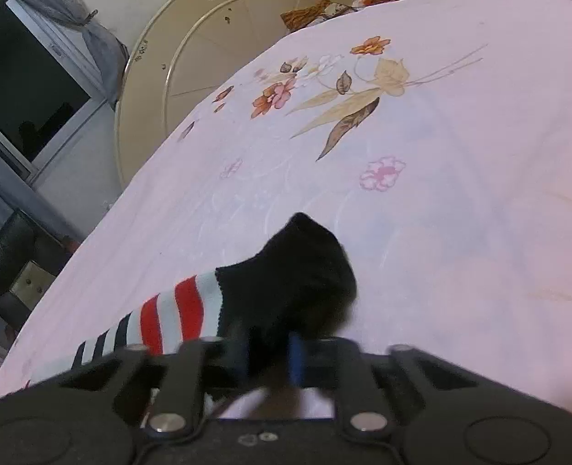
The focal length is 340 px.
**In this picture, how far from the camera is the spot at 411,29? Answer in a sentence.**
The camera sees the spot at 411,29 at a depth of 27.0 cm.

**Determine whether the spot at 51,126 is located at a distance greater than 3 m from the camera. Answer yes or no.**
No.

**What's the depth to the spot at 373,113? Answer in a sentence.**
Looking through the camera, the spot at 373,113 is about 21.0 cm away.

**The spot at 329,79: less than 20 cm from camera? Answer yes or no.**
No.

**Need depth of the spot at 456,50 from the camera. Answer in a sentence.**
In this image, the depth of the spot at 456,50 is roughly 20.5 cm.

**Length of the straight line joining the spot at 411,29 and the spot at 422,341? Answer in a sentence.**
The spot at 422,341 lies at a distance from the spot at 411,29 of about 29.4 cm.

